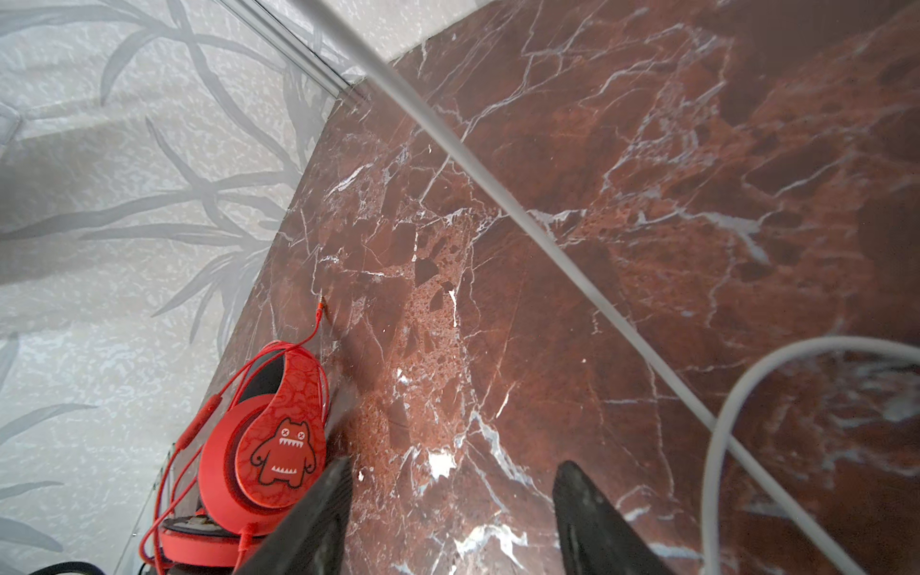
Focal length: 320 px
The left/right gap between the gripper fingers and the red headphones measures 12 centimetres to the left.
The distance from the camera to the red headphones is 21 centimetres.
